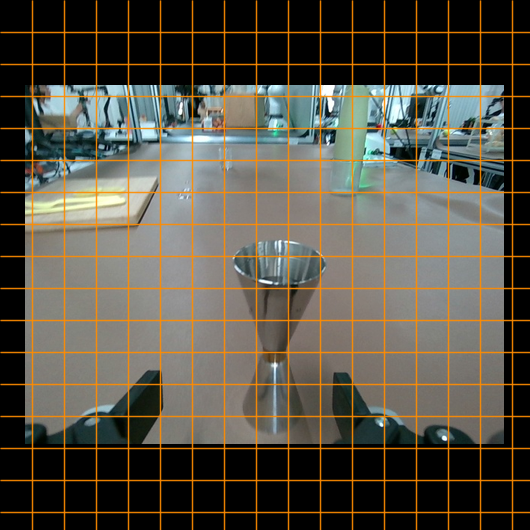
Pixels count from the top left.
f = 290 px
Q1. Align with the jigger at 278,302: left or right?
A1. right

